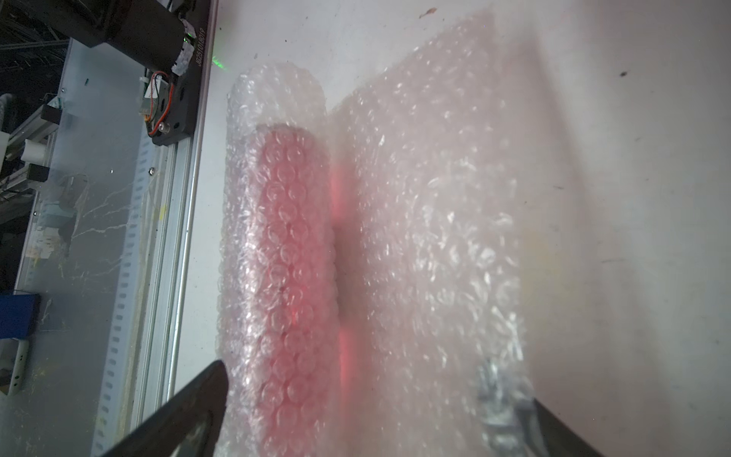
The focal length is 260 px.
| gripper translation to the bubble wrap at <278, 313> | Left 37 mm, up 1 mm, forward 28 mm. |
